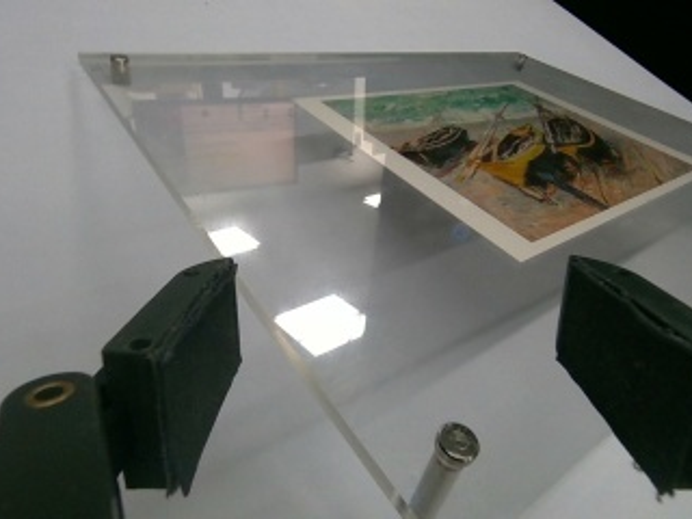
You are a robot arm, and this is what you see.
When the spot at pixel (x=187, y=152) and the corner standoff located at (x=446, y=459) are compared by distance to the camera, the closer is the corner standoff located at (x=446, y=459).
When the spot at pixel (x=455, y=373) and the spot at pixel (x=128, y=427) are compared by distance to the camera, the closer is the spot at pixel (x=128, y=427).
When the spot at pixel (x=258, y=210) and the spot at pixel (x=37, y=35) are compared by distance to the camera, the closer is the spot at pixel (x=258, y=210).
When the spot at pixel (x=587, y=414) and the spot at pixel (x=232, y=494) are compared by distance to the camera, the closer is the spot at pixel (x=232, y=494).
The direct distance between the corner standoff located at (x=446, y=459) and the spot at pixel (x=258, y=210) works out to 139 mm.
